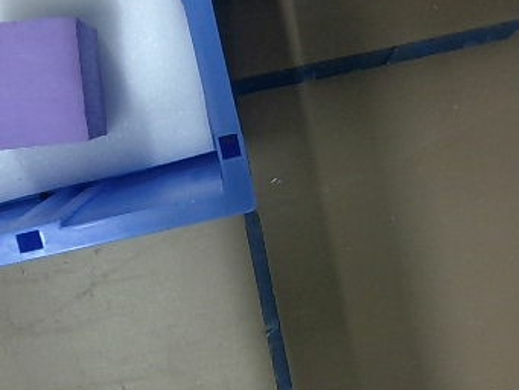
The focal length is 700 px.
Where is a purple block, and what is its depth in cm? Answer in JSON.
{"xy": [31, 78], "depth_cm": 33.5}
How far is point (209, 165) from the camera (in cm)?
39.5
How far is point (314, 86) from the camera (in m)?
0.429
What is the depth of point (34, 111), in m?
0.338
